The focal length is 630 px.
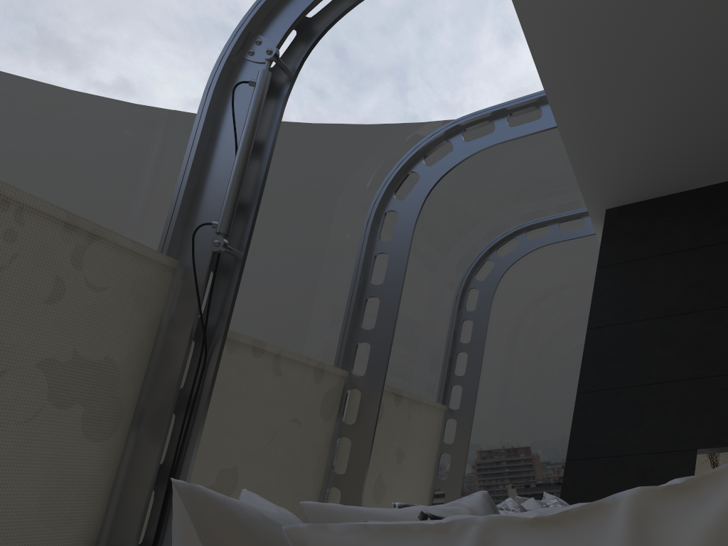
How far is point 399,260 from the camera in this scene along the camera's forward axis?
13.2 ft

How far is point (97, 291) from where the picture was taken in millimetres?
2263

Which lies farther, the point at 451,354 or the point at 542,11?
the point at 451,354

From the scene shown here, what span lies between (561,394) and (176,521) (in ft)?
15.7

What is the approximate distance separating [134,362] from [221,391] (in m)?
0.55

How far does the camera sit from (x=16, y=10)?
2003 mm

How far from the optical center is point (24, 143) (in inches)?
80.9

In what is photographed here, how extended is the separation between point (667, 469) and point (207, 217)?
3272 mm

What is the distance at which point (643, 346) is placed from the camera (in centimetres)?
427

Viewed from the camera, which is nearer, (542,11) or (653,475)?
(542,11)

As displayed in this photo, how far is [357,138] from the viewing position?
3758 millimetres

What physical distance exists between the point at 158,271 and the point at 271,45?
3.55 feet

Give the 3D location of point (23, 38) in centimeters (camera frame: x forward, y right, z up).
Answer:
(203, -110, 75)

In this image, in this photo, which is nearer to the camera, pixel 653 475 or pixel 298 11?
pixel 298 11

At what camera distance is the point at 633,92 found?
3333 millimetres

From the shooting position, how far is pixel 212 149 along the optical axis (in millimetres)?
2733

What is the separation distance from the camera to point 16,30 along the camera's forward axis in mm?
2007

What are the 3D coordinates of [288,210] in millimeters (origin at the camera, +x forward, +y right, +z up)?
(3364, -404, 332)

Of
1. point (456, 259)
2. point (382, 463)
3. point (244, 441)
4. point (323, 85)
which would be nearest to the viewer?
point (244, 441)

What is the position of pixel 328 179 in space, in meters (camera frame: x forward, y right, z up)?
(3.68, -0.21, 0.55)

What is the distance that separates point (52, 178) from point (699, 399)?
153 inches

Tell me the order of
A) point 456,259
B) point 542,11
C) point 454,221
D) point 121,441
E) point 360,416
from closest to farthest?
point 121,441
point 542,11
point 360,416
point 454,221
point 456,259

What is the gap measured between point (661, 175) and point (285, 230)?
260 cm
